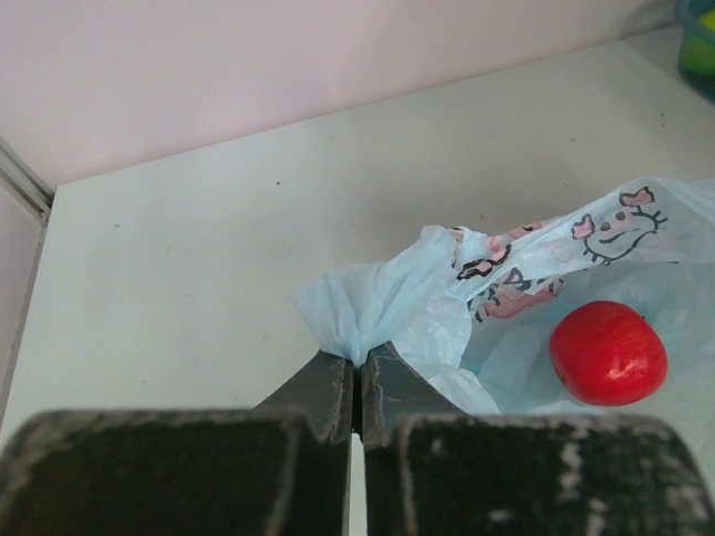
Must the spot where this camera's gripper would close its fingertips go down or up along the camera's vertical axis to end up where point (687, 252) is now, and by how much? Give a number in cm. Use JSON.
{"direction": "up", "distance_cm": 2.8}

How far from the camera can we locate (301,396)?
0.09 m

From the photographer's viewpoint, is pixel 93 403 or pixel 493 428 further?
pixel 93 403

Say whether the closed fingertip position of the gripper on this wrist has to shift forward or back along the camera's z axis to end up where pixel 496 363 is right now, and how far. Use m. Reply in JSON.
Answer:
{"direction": "forward", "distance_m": 0.234}

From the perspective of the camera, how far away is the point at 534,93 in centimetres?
63.2

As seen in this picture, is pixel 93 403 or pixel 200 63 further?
pixel 200 63

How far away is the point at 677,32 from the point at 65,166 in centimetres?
87.1

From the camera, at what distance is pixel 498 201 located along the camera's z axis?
53.5cm

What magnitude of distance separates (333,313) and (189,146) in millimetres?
630

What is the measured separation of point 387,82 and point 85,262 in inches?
17.72

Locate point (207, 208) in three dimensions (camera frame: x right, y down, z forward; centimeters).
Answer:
(-18.7, -7.4, 60.1)

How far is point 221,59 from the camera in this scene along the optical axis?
0.59 metres

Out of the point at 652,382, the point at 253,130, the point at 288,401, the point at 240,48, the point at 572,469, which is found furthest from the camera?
the point at 253,130

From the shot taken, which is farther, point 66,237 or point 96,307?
point 66,237

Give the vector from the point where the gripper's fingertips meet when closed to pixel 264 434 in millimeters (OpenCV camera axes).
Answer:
(-8, -8, -116)

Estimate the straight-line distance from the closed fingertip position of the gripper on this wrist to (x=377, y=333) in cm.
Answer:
3.6

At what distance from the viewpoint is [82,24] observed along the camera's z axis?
1.728 feet

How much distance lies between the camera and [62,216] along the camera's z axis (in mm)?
634

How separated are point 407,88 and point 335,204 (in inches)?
8.76

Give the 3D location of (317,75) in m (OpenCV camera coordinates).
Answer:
(-0.052, -0.252, 0.629)

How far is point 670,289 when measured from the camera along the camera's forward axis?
0.38 metres

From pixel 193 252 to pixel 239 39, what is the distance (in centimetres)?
26.0

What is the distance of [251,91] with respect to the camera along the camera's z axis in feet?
2.06

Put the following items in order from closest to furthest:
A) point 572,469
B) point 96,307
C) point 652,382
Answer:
point 572,469 → point 652,382 → point 96,307

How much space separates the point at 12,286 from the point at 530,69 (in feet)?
2.41

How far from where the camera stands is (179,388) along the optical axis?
46.3cm

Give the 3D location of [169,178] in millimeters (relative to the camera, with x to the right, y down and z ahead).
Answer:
(-251, -120, 645)
